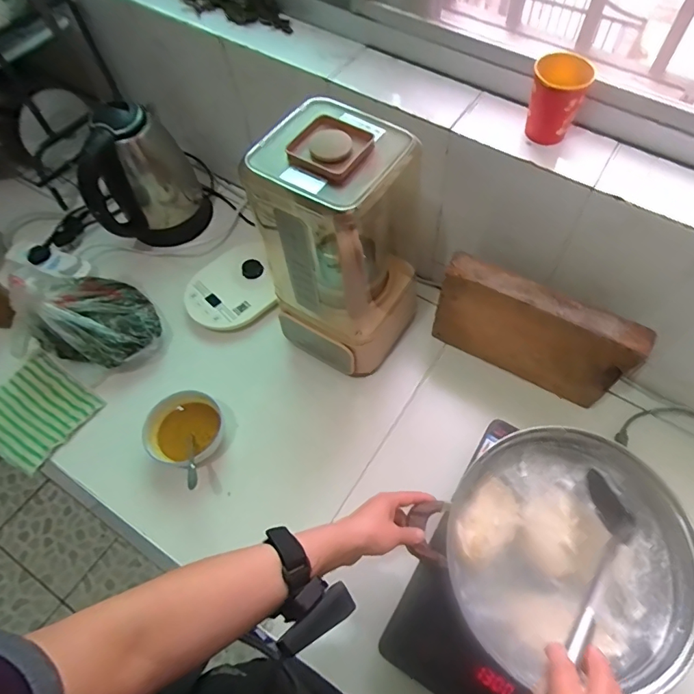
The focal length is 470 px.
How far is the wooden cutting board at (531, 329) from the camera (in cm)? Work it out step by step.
Opposite edges: (442, 283), (642, 364)
True size: about 34.0 cm
Apparent size = sqrt((642 - 442)^2 + (364 - 283)^2) = 216 px
Distance from the camera = focal length * true size / apparent size = 470 * 34.0 / 216 = 74.0 cm
